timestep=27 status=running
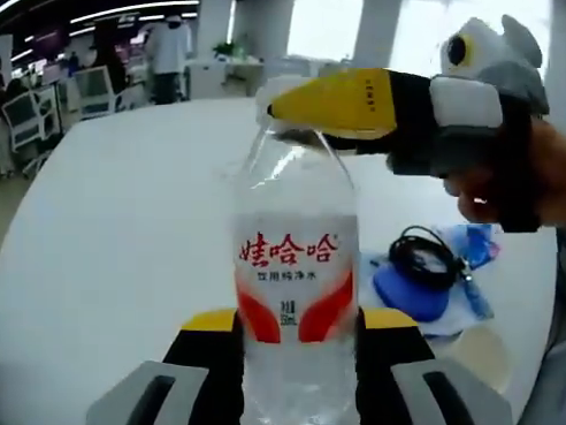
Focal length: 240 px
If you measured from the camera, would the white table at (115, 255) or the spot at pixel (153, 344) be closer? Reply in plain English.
The spot at pixel (153, 344) is nearer the lens.

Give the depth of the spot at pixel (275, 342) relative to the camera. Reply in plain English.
It's roughly 84 millimeters from the lens.

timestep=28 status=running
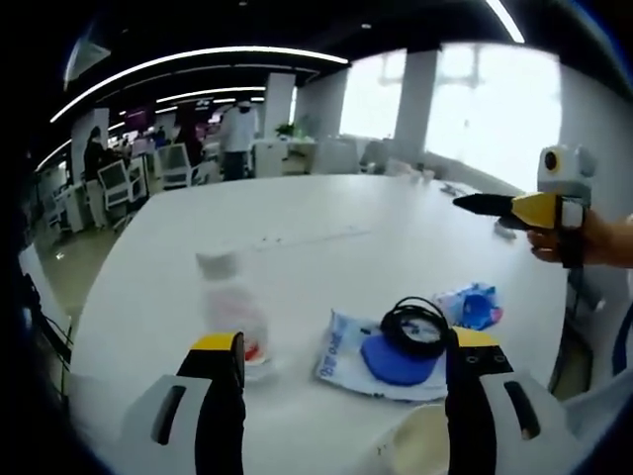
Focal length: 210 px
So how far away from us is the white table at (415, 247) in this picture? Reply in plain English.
Somewhere near 513 millimeters.

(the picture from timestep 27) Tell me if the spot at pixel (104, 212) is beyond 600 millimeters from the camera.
no

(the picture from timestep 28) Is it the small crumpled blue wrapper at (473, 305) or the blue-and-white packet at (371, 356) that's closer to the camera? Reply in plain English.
The blue-and-white packet is closer to the camera.

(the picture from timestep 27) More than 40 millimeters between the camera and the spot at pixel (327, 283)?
yes

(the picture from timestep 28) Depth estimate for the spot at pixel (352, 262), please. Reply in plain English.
The spot at pixel (352, 262) sits about 431 millimeters away.

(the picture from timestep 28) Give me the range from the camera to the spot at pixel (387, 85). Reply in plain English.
The camera is 2807 millimeters from the spot at pixel (387, 85).

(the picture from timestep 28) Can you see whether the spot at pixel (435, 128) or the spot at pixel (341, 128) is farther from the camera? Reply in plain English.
I think the spot at pixel (341, 128).

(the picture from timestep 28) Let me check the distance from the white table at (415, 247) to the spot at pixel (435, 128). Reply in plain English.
It's about 2651 millimeters.

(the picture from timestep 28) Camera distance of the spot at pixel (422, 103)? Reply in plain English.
Depth: 2321 millimeters.

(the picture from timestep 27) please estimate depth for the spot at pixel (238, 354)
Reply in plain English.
I'd estimate 81 millimeters.

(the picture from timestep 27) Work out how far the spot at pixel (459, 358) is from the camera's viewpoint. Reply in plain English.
It's roughly 184 millimeters from the lens.

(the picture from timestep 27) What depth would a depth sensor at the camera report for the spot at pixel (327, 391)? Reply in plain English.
Approximately 80 millimeters.

